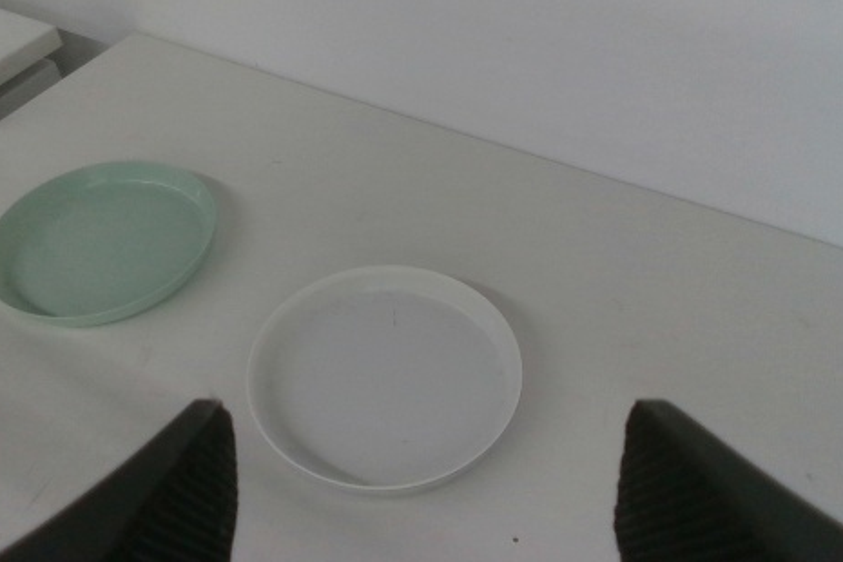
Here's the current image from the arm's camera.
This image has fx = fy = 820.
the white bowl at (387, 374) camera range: 56 centimeters
